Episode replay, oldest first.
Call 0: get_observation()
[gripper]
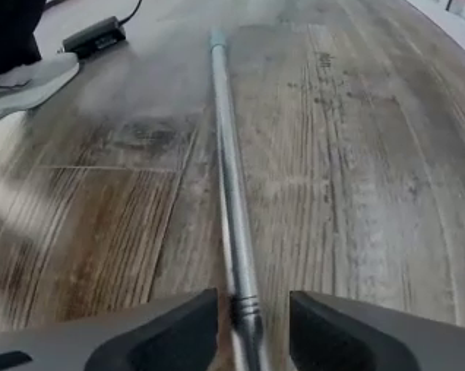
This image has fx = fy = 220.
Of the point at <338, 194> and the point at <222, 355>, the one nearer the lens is the point at <222, 355>.
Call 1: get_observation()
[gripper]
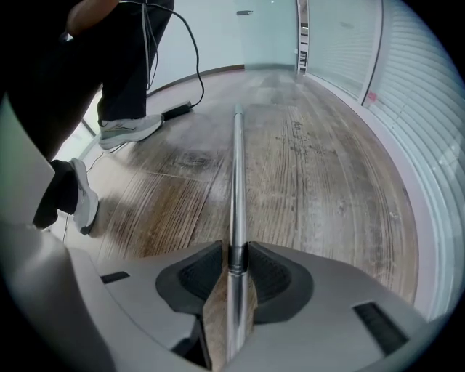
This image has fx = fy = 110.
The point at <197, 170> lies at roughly 6.6in from the camera.
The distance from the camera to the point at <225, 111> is 10.6in.
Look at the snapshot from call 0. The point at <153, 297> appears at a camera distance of 4.8in.
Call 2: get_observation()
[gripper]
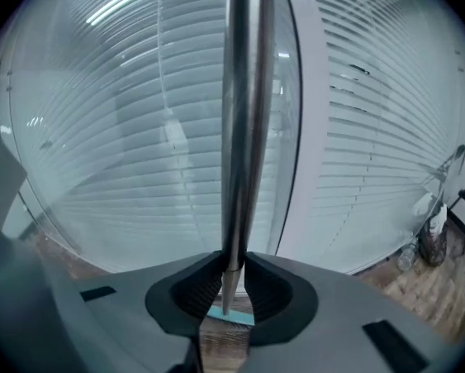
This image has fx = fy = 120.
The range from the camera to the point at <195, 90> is 5.2in.
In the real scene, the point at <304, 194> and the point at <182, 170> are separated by 8.2in, point to point.
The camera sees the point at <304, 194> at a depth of 7.9in.
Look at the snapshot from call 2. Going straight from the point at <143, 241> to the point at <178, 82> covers 15.7in.
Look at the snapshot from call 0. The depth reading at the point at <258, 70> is 8.9in.
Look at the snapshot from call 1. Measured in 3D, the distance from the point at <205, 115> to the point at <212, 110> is 1.4in.
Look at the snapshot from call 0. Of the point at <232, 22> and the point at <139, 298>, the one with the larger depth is the point at <232, 22>.
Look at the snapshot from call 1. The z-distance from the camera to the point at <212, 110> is 11.1in.
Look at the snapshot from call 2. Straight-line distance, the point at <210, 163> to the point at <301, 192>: 6.1in.
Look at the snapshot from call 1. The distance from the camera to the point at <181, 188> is 6.0in.
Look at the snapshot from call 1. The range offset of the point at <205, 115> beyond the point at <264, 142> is 3.4in.
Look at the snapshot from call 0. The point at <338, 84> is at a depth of 7.9in.
